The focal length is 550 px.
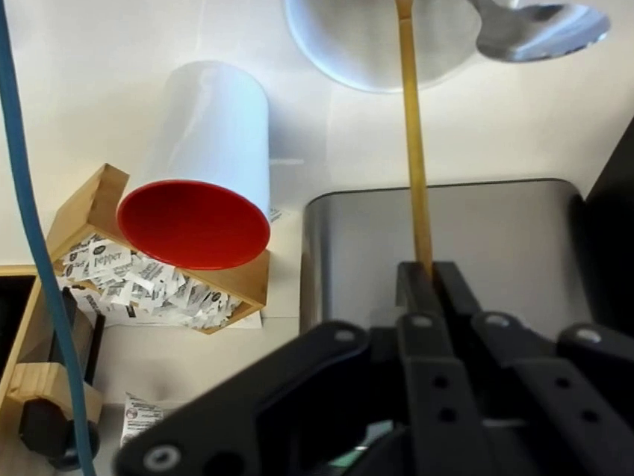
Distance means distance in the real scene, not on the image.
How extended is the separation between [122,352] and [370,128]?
0.416m

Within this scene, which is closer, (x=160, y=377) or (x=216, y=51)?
(x=216, y=51)

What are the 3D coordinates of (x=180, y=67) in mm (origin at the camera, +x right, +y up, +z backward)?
(-91, 114, -368)

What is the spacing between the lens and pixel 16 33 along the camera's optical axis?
34.8 cm

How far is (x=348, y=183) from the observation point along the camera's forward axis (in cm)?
46.2

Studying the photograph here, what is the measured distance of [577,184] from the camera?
458 millimetres

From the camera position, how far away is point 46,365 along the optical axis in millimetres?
507

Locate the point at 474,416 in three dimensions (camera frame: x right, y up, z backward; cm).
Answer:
(2.5, -2.9, -8.8)

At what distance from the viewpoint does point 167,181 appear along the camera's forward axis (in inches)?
11.57

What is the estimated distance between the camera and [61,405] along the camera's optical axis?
51.6 centimetres

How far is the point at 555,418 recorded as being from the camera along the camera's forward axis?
87 mm

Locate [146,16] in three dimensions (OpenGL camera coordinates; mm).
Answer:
(-104, 136, -338)

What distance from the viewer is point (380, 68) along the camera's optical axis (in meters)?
0.239

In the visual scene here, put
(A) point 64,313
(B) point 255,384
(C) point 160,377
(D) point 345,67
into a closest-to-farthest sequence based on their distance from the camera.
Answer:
(B) point 255,384
(D) point 345,67
(A) point 64,313
(C) point 160,377

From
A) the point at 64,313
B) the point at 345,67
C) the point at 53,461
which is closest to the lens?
the point at 345,67

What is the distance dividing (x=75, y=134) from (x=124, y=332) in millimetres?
310

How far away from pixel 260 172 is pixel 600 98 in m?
0.244

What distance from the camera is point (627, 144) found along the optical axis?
1.326 feet

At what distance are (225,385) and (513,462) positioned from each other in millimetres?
52

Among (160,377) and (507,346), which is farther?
(160,377)

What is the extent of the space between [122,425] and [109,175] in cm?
29.4

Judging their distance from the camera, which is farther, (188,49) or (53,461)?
(53,461)

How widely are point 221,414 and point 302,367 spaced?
0.064 feet
